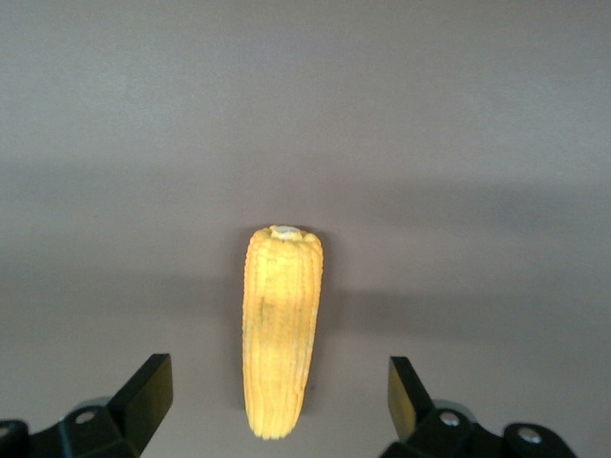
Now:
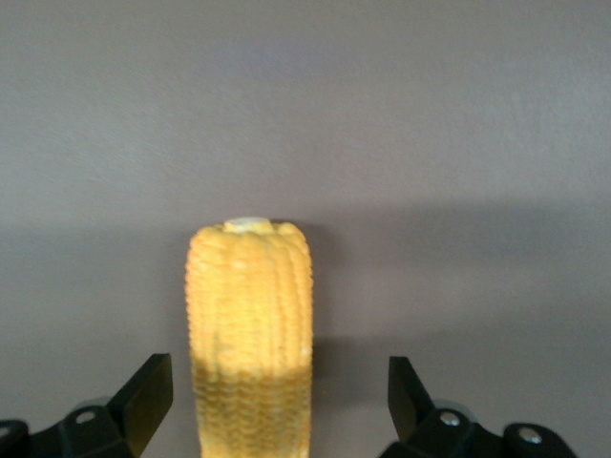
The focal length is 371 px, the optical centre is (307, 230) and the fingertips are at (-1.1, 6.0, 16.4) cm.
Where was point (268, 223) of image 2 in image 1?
[299, 233]
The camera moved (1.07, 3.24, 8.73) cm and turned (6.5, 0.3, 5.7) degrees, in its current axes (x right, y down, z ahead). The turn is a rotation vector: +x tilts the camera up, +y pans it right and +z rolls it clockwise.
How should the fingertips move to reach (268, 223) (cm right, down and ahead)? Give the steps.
Same point in image 1: (299, 233)
Lens distortion: small
Corrected for the turn = (299, 233) rotated by (-6.5, -0.3, -5.7) degrees = (299, 276)
Disparity in y = 276 - 223 = 53 px
Pixels from centre = 276 - 230 = 46 px
Depth = (focal length × move down - pixels from centre × move ahead) / disparity = (371 × 3.24 - 46 × 8.73) / 53 = (1202.04 - 401.58) / 53 = 800.46 / 53 = 15.1 cm
Right of the camera = (x - centre x) × depth / focal length = (268 - 307) × 15.1 / 371 = -1.6 cm
Down from the camera = (y - centre y) × depth / focal length = (223 - 230) × 15.1 / 371 = -0.3 cm
Offset = (right, down, depth) - fingertips = (-1.6, -0.3, 15.1) - (-1.1, 6.0, 16.4) = (-0.5, -6.3, -1.3) cm
Would closing now pinch that exact spot? no
